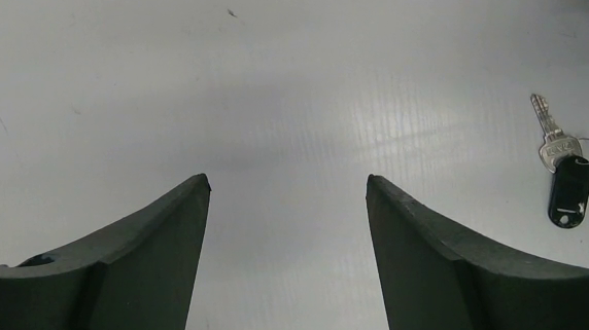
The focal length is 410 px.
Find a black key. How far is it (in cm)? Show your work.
Position in the image: (573, 177)
Edge pixels: (563, 228), (577, 156)
Apparent size = √((577 − 563)² + (228 − 156)²) = 73 px
True size ≈ 4.7 cm
Distance = focal length × true size / apparent size = 410 × 4.7 / 73 = 26.4 cm
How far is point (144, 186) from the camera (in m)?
0.28
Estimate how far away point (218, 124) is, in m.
0.28
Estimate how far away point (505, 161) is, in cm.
26.4
